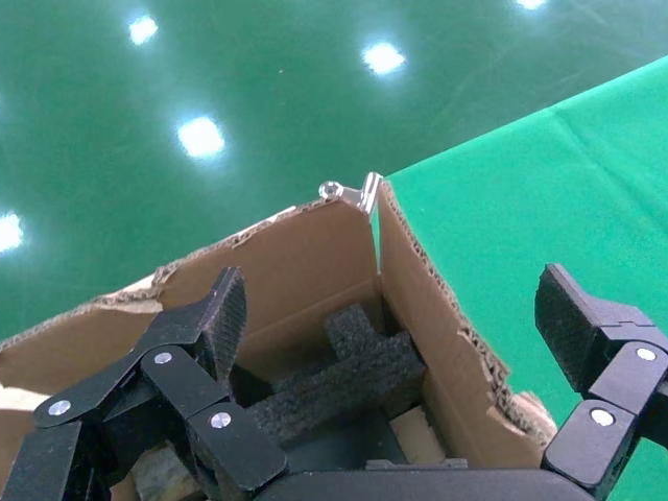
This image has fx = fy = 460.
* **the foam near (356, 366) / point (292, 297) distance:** 8.9 cm
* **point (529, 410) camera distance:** 22.1 cm
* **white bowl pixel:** no white bowl in this image
